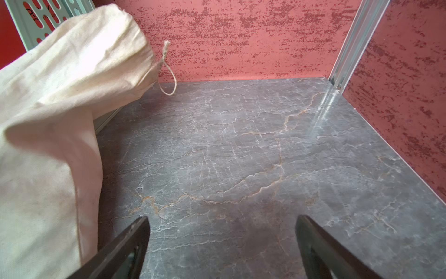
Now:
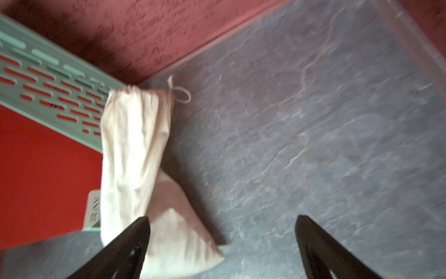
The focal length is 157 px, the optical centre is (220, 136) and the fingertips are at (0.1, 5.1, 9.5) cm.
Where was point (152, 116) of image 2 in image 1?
[127, 50]
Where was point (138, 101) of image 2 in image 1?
[125, 23]
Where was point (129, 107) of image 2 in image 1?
[111, 22]
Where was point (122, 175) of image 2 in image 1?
[37, 75]
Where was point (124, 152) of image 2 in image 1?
[66, 55]
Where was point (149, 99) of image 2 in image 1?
[136, 35]
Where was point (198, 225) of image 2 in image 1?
[90, 224]
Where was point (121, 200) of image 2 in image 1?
[4, 100]
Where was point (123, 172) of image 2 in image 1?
[41, 73]
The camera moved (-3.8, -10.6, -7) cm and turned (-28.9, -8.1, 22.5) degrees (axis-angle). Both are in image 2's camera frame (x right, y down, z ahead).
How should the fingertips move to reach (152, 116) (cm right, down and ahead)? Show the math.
In image 1: (127, 50)
Lens distortion: small
Corrected for the turn = (127, 50) rotated by (28.9, 8.1, -22.5) degrees = (70, -17)
Shift in y = -17 − 116 = -133 px
Pixels from centre = -17 − 136 = -153 px
Depth = (focal length × move down − pixels from centre × move ahead) / shift = (157 × (-10.6) − (-153) × (-7)) / (-133) = (-1664.2 − 1071) / (-133) = -2735.2 / (-133) = 20.6 cm
Right of the camera ≈ -8.9 cm
Down from the camera ≈ -2.4 cm
Offset = (right, down, depth) − fingertips = (-8.9, -2.4, 20.6) − (0.1, 5.1, 9.5) = (-9.0, -7.5, 11.1) cm
Would the fingertips close on that exact spot? no
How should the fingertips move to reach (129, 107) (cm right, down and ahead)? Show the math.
In image 1: (111, 22)
Lens distortion: small
Corrected for the turn = (111, 22) rotated by (28.9, 8.1, -22.5) degrees = (21, -53)
Shift in y = -53 − 107 = -160 px
Pixels from centre = -53 − 136 = -189 px
Depth = (focal length × move down − pixels from centre × move ahead) / shift = (157 × (-10.6) − (-189) × (-7)) / (-160) = (-1664.2 − 1323) / (-160) = -2987.2 / (-160) = 18.7 cm
Right of the camera ≈ -10.8 cm
Down from the camera ≈ -3.2 cm
Offset = (right, down, depth) − fingertips = (-10.8, -3.2, 18.7) − (0.1, 5.1, 9.5) = (-10.9, -8.3, 9.2) cm
Would the fingertips close on that exact spot? no
